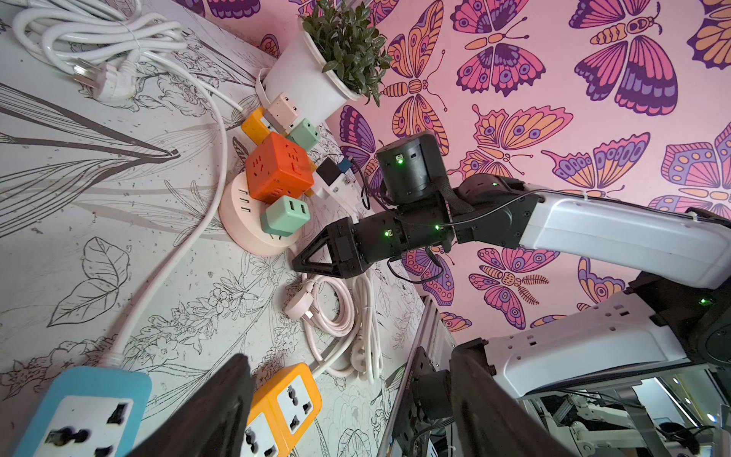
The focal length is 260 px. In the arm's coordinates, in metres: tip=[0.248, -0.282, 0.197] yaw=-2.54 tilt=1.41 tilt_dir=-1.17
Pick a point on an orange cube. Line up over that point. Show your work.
Orange cube: at (278, 164)
Going straight down, the gripper lands at: (149, 444)
Error right in the picture ≈ -0.022 m, after correcting for the viewing angle (in raw pixels, the point is right of the landing spot)
Error up in the picture ≈ 0.228 m
Picture right, in the arm's axes = (cos(yaw), sin(yaw)) = (cos(-2.54), sin(-2.54)) = (-0.824, -0.566)
Picture up, in the arm's axes = (-sin(yaw), cos(yaw)) = (0.566, -0.824)
Move = error right × picture right + error up × picture up = -0.022 × (-0.824, -0.566) + 0.228 × (0.566, -0.824) = (0.147, -0.175) m
Goal = tip + move = (0.248, -0.282) + (0.147, -0.175) = (0.395, -0.457) m
Distance to move = √(0.147² + (-0.175)²) = 0.229 m
Lined up already (within 0.02 m)? 0.229 ≥ 0.02, so no
